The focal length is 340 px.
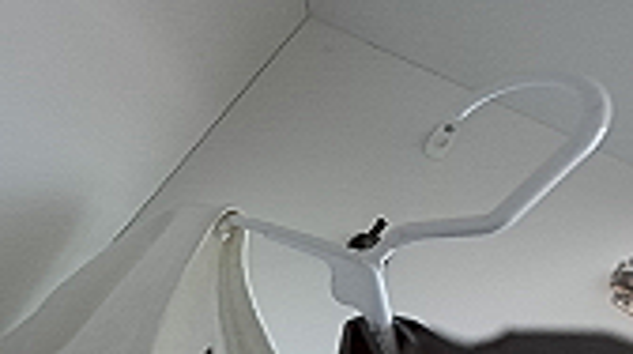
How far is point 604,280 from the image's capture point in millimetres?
291

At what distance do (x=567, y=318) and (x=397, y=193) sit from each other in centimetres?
17.7

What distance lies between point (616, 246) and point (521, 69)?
0.605ft

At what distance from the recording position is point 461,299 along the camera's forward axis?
1.002 feet

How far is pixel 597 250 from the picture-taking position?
29.9 centimetres

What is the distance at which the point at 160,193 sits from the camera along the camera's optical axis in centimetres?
39.4

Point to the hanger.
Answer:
(378, 254)

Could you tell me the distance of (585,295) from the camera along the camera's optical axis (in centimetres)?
29.0

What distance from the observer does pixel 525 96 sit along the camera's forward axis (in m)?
0.342

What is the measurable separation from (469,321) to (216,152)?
12.24 inches

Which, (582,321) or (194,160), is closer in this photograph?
(582,321)

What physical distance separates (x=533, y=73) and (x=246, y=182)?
0.311 meters

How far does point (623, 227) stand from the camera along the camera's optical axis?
30.2cm

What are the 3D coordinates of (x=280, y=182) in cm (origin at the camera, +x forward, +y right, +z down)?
(36.8, -3.4, -0.4)

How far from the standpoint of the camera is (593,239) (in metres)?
0.303

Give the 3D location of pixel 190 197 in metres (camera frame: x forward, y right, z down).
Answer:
(0.384, -0.138, 0.013)
